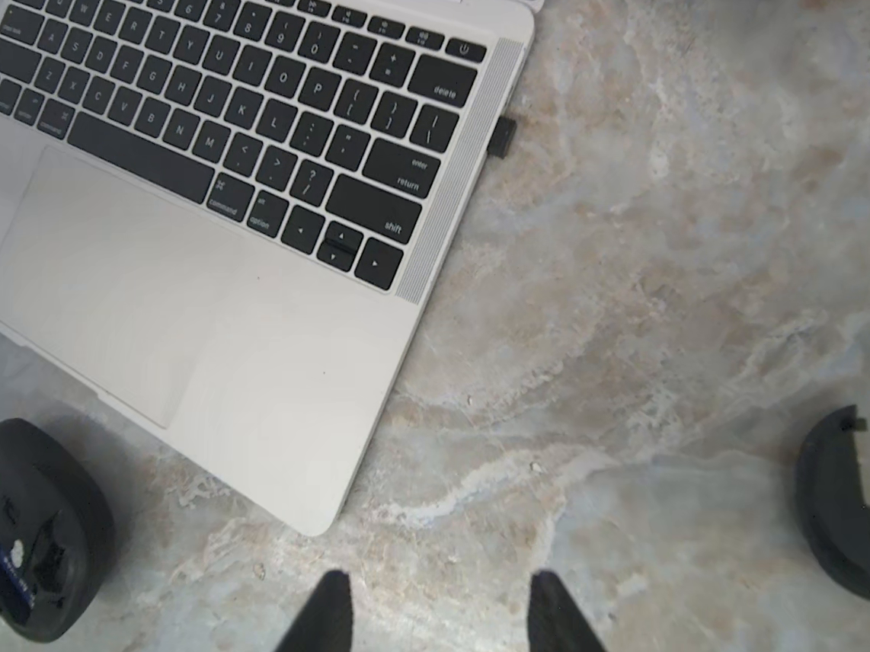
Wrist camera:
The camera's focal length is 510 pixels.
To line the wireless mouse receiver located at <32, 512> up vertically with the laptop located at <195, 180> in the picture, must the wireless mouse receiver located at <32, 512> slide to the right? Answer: Yes.
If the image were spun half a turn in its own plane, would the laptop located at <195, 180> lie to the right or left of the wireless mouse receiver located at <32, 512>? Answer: Left.
